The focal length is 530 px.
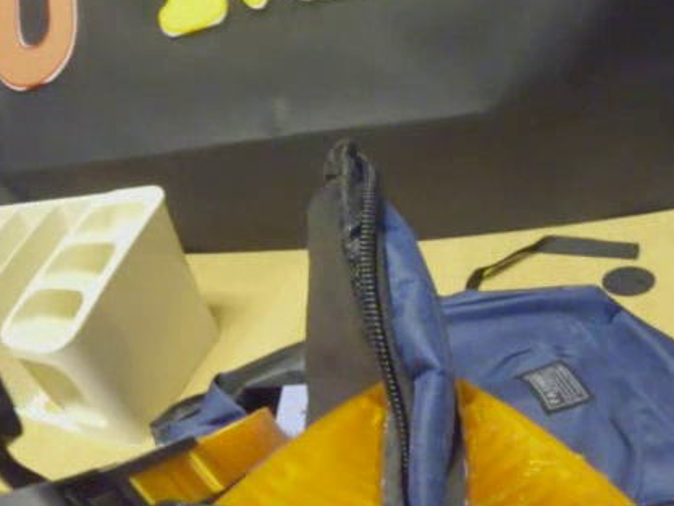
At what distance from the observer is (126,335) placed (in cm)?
42.6

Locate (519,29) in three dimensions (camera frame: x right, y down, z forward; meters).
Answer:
(0.183, -0.259, 0.476)

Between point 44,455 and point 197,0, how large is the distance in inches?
24.80

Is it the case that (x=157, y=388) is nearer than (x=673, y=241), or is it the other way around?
(x=157, y=388)

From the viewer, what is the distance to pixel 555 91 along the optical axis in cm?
50.2

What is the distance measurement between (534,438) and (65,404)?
1.456ft

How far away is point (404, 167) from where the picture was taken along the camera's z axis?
613mm

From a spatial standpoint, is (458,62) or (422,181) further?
(422,181)

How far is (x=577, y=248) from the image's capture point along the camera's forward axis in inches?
22.40

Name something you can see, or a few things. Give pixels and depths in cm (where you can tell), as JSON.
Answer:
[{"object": "bookshelf", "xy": [71, 295]}, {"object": "bag", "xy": [621, 383]}, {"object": "black strap", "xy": [548, 246], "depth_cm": 59.0}]

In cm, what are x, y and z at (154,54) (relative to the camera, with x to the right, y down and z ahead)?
(-26.4, -30.2, 66.1)

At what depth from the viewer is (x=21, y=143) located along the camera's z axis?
0.845 m

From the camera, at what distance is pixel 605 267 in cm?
52.0

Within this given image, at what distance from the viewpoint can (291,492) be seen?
9.4cm

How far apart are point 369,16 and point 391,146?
17.1cm

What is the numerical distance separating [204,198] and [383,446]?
2.223 feet

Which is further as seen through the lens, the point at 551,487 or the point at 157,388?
the point at 157,388

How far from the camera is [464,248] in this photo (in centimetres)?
64.4
